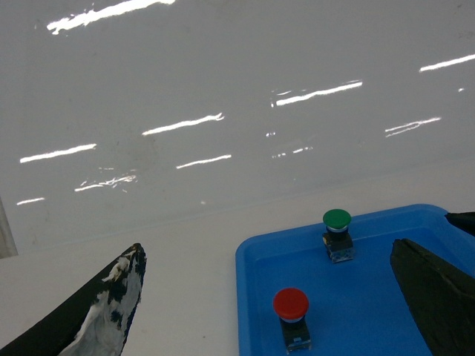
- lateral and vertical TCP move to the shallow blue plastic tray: 135 millimetres right; 255 millimetres down.
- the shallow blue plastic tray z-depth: 363 millimetres.
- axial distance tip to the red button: 133 millimetres.
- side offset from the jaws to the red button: 44 millimetres right.
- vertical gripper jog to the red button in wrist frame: 199 millimetres down.
